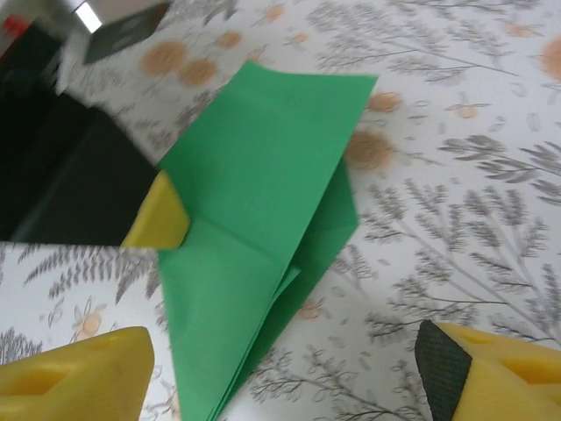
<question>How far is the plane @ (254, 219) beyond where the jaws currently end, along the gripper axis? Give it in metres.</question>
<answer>0.086 metres</answer>
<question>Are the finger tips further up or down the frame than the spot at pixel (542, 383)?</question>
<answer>up</answer>
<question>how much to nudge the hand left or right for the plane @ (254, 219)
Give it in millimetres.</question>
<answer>15 millimetres left</answer>
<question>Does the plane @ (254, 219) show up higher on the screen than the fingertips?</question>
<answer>yes</answer>
